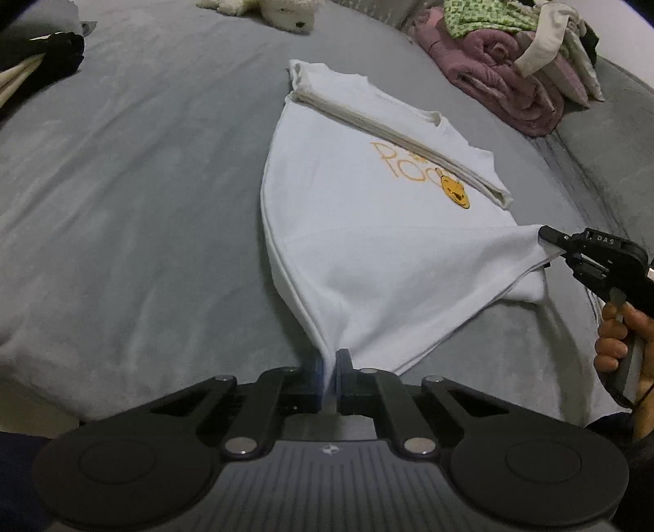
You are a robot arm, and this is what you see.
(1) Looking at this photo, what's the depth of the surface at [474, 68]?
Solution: 0.768 m
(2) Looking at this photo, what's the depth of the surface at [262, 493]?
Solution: 0.044 m
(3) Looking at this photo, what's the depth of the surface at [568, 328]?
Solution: 0.348 m
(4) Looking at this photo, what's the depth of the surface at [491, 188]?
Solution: 0.393 m
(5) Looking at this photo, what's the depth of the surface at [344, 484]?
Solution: 0.048 m
